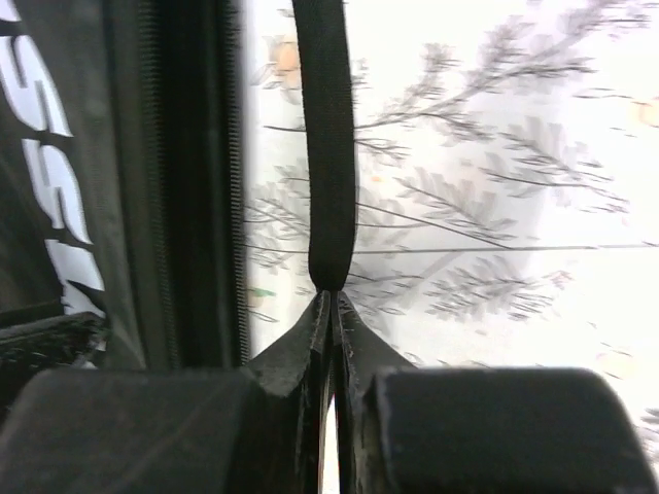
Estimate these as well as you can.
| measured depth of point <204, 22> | 13.9 centimeters. |
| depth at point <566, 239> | 12.4 centimeters. |
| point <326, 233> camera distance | 14.8 centimeters. |
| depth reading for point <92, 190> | 15.6 centimeters. |
